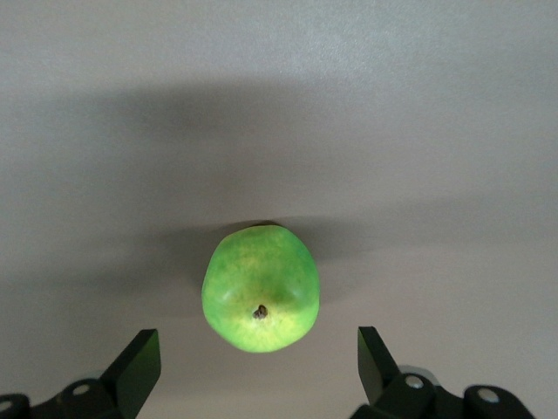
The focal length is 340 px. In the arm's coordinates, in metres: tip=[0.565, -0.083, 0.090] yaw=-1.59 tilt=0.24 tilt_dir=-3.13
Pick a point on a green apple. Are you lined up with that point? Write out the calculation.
Green apple: pixel (260, 291)
Spot straight below the gripper: (261, 294)
Gap right in the picture ≈ -0.001 m
Gap up in the picture ≈ 0.001 m
Picture right, in the arm's axes = (cos(yaw), sin(yaw)) = (cos(-1.59), sin(-1.59)) = (-0.019, -1.000)
Picture up, in the arm's axes = (-sin(yaw), cos(yaw)) = (1.000, -0.019)
Move = gap right × picture right + gap up × picture up = -0.001 × (-0.019, -1.000) + 0.001 × (1.000, -0.019) = (0.001, 0.001) m
Target = tip + move = (0.565, -0.083) + (0.001, 0.001) = (0.566, -0.082) m
Length of the move = √(0.001² + 0.001²) = 0.001 m
Lined up (within 0.02 m)? 0.001 < 0.02, so yes
